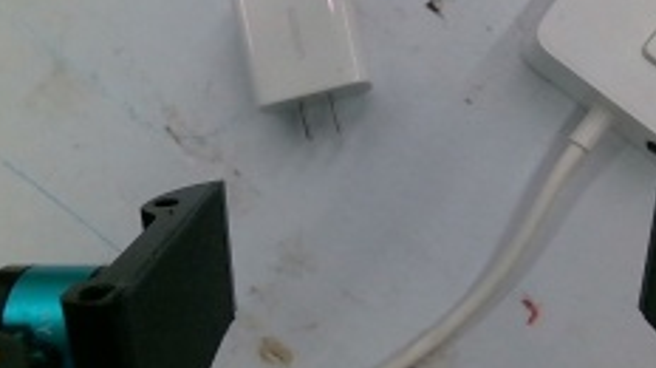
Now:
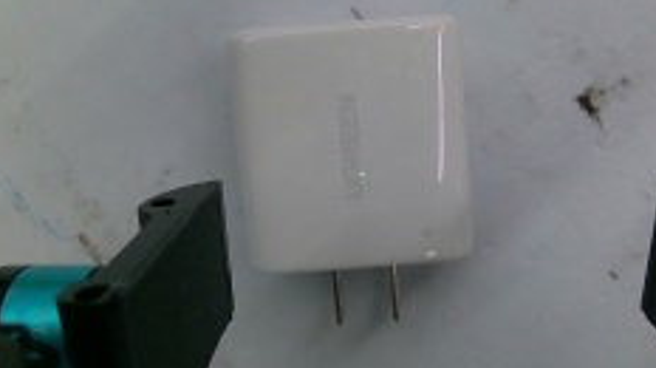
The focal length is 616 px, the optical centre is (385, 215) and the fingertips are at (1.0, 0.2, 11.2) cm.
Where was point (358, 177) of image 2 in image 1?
[302, 48]
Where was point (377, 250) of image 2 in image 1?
[318, 82]
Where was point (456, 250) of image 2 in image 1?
[356, 76]
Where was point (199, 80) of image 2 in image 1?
[221, 30]
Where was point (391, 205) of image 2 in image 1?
[320, 58]
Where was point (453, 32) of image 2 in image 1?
out of view
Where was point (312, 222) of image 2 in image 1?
[283, 74]
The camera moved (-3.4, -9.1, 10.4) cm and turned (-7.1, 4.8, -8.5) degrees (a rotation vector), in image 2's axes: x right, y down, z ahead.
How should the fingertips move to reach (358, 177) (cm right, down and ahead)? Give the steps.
In image 1: (302, 48)
Lens distortion: small
Without the rotation = (302, 48) rotated by (7.1, -4.8, 8.5) degrees = (277, -55)
Disparity in y = -55 − 177 = -232 px
Pixels from centre = -55 − 215 = -270 px
Depth = (focal length × move down − pixels from centre × move ahead) / disparity = (616 × (-9.1) − (-270) × 10.4) / (-232) = (-5605.6 − (-2808)) / (-232) = -2797.6 / (-232) = 12.1 cm
Right of the camera = (x − centre x) × depth / focal length = (358 − 385) × 12.1 / 616 = -0.5 cm
Down from the camera = (y − centre y) × depth / focal length = (177 − 215) × 12.1 / 616 = -0.7 cm
From the fingertips = (right, down, depth) − fingertips = (-0.5, -0.7, 12.1) − (1.0, 0.2, 11.2) = (-1.5, -0.9, 0.9) cm
Between the fingers? maybe
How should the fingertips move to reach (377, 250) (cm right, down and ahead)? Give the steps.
In image 1: (318, 82)
Lens distortion: small
Without the rotation = (318, 82) rotated by (7.1, -4.8, 8.5) degrees = (289, -15)
Disparity in y = -15 − 250 = -265 px
Pixels from centre = -15 − 215 = -230 px
Depth = (focal length × move down − pixels from centre × move ahead) / disparity = (616 × (-9.1) − (-230) × 10.4) / (-265) = (-5605.6 − (-2392)) / (-265) = -3213.6 / (-265) = 12.1 cm
Right of the camera = (x − centre x) × depth / focal length = (377 − 385) × 12.1 / 616 = -0.2 cm
Down from the camera = (y − centre y) × depth / focal length = (250 − 215) × 12.1 / 616 = 0.7 cm
From the fingertips = (right, down, depth) − fingertips = (-0.2, 0.7, 12.1) − (1.0, 0.2, 11.2) = (-1.2, 0.5, 0.9) cm
Between the fingers? maybe
